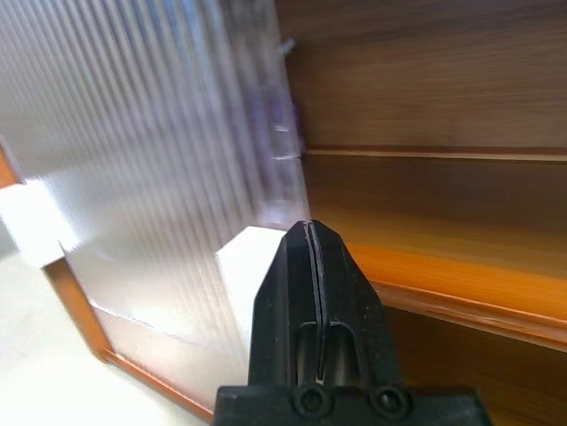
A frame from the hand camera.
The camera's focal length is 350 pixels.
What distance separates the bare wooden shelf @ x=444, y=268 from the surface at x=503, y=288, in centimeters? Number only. 4
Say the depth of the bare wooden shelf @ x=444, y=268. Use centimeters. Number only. 30
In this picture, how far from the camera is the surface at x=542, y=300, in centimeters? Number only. 26
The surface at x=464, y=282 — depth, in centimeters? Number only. 29
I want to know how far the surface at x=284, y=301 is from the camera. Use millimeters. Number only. 75
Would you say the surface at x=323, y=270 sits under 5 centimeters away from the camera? Nope.
